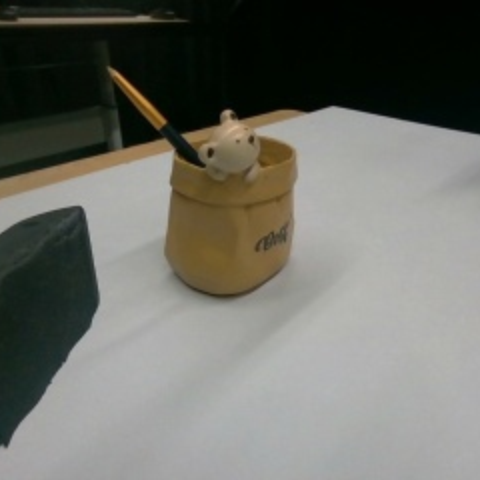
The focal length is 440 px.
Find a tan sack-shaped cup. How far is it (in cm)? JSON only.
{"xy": [229, 229], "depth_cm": 24.0}
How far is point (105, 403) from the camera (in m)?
0.190
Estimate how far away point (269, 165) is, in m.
0.291
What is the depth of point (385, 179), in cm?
45.2
